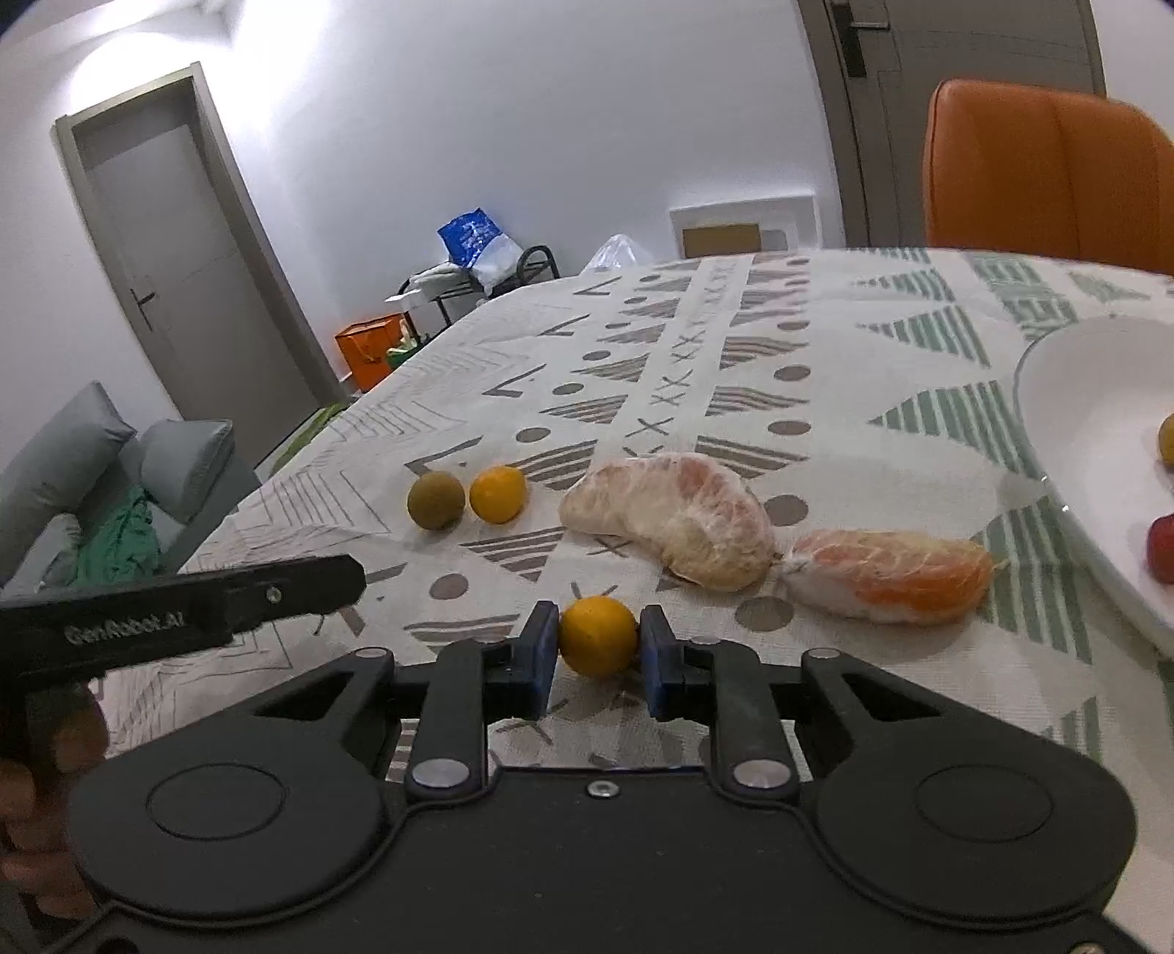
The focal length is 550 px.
Of the small olive-green fruit near 438,494 and the peeled segment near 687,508, the larger object in real life is the peeled segment.
To sit at the horizontal centre of the frame, the white plate near 1070,398 should move left.
The side of the image the peeled segment must move toward to reach the small olive-green fruit near 438,494 is the left.
Compared with the white plate near 1070,398, the small olive-green fruit near 438,494 is, in distance from the camera, farther.
